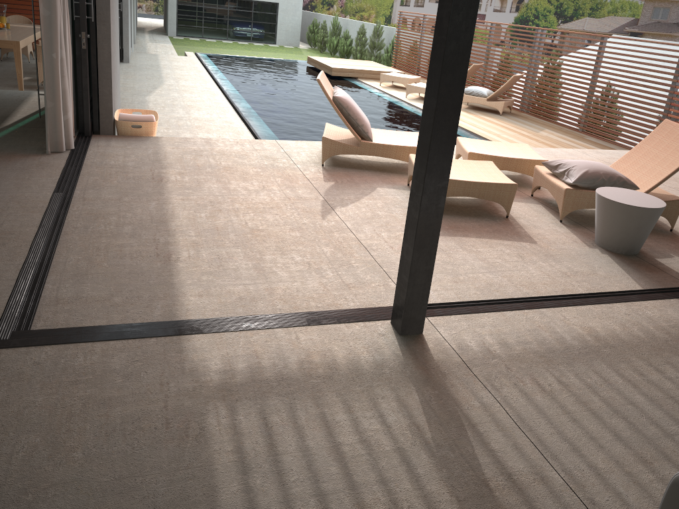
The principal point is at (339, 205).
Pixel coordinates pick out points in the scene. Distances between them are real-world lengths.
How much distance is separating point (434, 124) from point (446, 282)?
131 cm

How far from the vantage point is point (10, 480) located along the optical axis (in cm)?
181

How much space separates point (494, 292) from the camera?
3444 millimetres

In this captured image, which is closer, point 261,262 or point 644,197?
point 261,262

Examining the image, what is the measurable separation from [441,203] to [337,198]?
219 cm

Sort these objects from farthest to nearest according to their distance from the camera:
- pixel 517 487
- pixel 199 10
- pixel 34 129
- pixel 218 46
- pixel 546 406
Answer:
pixel 199 10
pixel 218 46
pixel 34 129
pixel 546 406
pixel 517 487

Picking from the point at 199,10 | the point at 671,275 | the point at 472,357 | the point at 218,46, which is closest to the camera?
the point at 472,357

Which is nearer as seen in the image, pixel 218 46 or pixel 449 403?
pixel 449 403

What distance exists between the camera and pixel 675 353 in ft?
9.69

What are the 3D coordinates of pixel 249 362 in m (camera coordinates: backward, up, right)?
(-2.51, -0.67, -0.39)

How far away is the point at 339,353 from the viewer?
8.68 feet

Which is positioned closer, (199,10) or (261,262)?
(261,262)

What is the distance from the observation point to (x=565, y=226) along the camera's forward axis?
15.4 feet

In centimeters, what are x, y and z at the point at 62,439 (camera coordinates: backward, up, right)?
(-199, -79, -94)

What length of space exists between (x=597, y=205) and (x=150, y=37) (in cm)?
2673

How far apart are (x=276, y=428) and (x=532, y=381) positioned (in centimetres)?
118

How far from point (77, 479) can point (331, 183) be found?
3582 mm

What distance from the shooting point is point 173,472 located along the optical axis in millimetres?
1903

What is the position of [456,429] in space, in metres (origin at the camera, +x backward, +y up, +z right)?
(-2.25, -0.86, 0.45)

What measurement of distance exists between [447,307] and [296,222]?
4.64 ft

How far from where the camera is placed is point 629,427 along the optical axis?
236 centimetres

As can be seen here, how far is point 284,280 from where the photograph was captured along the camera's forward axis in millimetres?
3312

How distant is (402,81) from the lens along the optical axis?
13.9 meters
